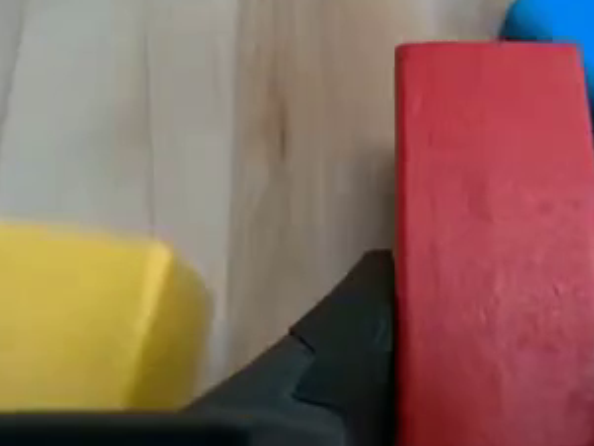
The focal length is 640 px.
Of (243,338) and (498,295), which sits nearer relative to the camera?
(498,295)

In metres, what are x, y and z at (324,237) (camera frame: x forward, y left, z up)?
(0.124, -0.006, -0.003)

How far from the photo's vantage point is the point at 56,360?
0.092m

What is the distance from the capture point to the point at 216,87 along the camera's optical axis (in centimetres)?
13.7

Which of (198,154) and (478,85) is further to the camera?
(198,154)

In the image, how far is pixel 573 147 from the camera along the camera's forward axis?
3.40 inches

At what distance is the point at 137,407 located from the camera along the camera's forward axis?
0.092 m

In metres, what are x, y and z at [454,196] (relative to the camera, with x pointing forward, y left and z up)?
(0.087, -0.022, 0.004)

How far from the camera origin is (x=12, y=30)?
146 mm

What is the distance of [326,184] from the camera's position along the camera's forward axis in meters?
0.128

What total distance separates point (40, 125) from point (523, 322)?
0.102 metres

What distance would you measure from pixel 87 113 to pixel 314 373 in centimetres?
9.0

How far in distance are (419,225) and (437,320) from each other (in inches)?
0.51

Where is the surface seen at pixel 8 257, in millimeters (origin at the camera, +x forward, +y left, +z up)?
(98, 38, -4)

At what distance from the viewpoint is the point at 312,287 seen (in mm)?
122

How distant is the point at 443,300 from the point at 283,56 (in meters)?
0.075

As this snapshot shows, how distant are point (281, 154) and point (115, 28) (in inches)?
1.83

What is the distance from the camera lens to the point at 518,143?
0.088m

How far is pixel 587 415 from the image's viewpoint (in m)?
0.076

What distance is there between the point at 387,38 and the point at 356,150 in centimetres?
2.8
